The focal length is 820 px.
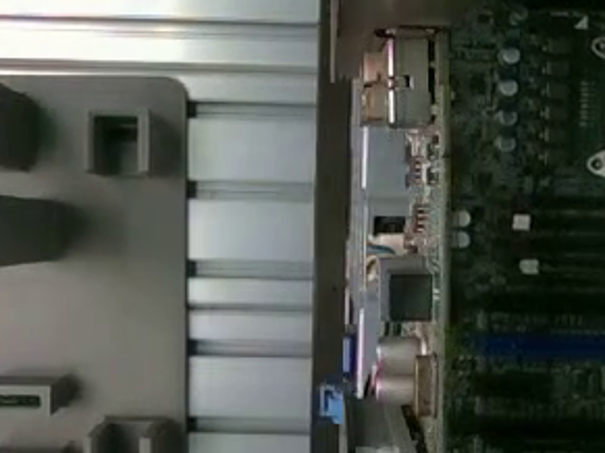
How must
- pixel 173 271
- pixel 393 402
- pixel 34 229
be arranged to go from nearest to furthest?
pixel 393 402
pixel 34 229
pixel 173 271

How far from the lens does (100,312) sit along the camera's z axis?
0.413 metres

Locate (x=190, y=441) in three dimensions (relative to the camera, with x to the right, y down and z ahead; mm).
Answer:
(-57, 110, 416)

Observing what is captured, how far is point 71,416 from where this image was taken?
0.413 metres

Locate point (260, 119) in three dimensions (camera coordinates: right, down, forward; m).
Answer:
(-0.020, -0.053, 0.412)

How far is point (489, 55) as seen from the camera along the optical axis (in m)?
0.390

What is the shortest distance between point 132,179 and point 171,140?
0.028m

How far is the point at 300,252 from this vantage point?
41.2cm

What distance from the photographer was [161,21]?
0.414m

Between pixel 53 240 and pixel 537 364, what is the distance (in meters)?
0.244

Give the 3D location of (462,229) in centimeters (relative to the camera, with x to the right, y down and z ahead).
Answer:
(7.7, 0.2, 39.1)

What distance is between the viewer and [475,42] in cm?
39.1

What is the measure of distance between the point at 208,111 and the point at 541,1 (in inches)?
6.65

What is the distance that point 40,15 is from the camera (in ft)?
1.370

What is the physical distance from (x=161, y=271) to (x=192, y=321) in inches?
1.17

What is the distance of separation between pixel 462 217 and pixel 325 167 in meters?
0.070

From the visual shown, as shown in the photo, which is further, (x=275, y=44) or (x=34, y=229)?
(x=275, y=44)

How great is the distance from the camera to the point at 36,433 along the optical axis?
0.413 meters

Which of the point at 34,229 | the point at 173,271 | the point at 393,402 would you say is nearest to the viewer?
the point at 393,402

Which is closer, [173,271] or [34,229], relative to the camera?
[34,229]

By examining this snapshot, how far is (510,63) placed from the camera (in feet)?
1.255

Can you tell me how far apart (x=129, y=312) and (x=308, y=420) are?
105 mm
